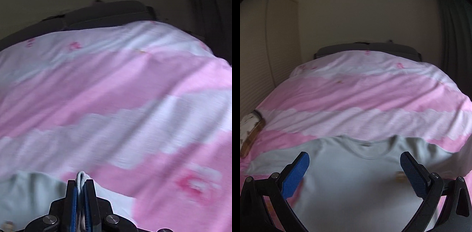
(1) Tell me the distance from the camera to the spot at (33, 100). A rough figure will do.
Solution: Roughly 48 centimeters
(2) Tell me the distance from the camera to the spot at (83, 51). A rough figure will do.
Solution: Roughly 56 centimeters
(3) Tell me the distance from the camera to the spot at (180, 47). A rough figure will do.
Solution: Roughly 58 centimeters
(4) Tell me the distance from the camera to the spot at (63, 123). A rough figure will do.
Solution: Roughly 39 centimeters
